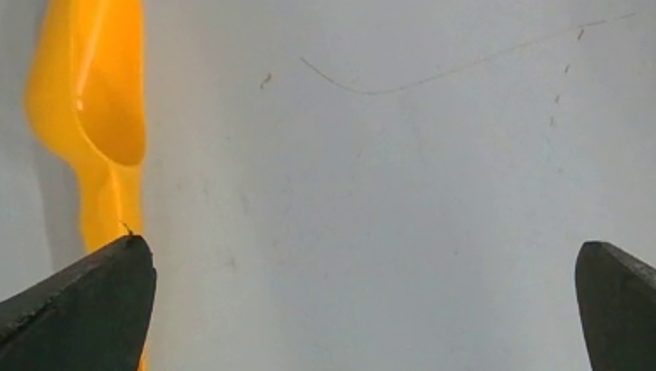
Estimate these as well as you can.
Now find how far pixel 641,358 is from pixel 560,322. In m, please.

0.247 metres

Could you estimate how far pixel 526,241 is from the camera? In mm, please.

353 millimetres

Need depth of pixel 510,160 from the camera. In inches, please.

14.1 inches

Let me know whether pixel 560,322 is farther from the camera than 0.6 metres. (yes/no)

No

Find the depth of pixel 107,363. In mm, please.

128 millimetres

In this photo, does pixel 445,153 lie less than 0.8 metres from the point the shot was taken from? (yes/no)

Yes

